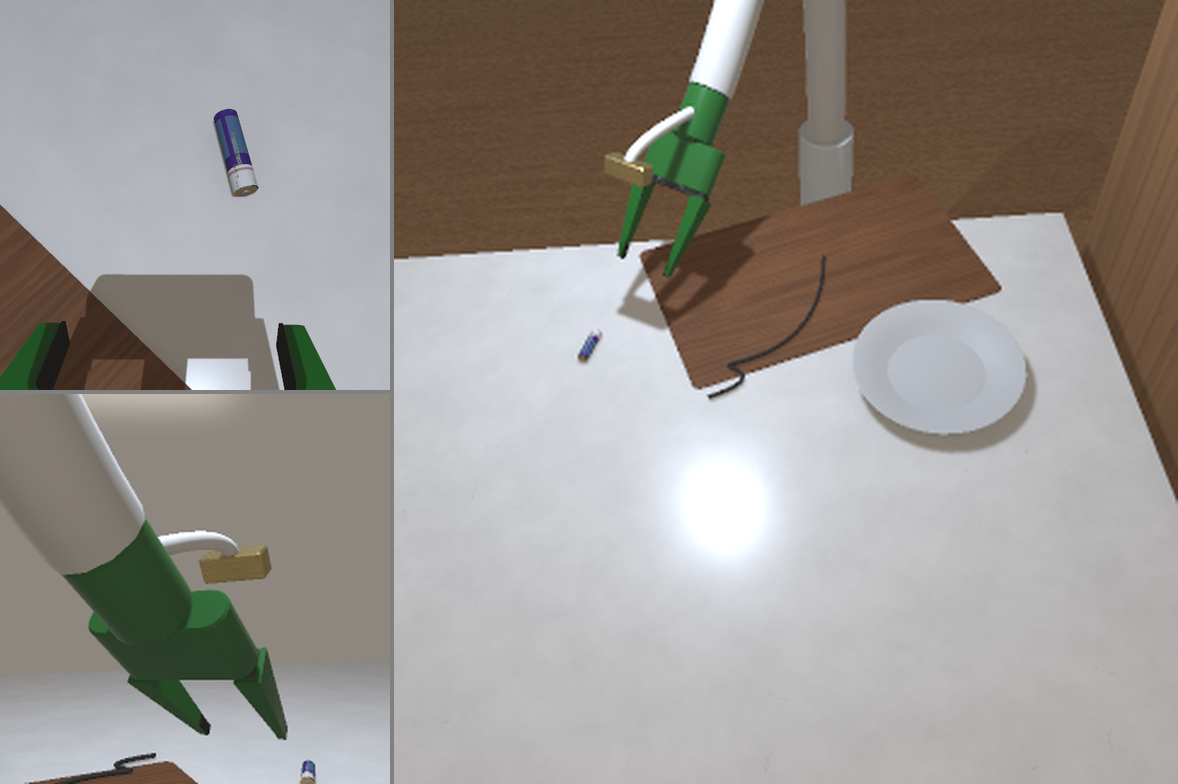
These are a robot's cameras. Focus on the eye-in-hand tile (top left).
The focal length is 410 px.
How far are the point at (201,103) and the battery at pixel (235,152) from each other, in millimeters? 48mm
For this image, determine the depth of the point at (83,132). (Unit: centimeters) 24.2cm
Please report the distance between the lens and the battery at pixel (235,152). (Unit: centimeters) 22.3cm
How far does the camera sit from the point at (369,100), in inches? 10.1in
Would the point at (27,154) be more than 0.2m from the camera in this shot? yes
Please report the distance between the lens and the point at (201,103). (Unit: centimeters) 25.3cm
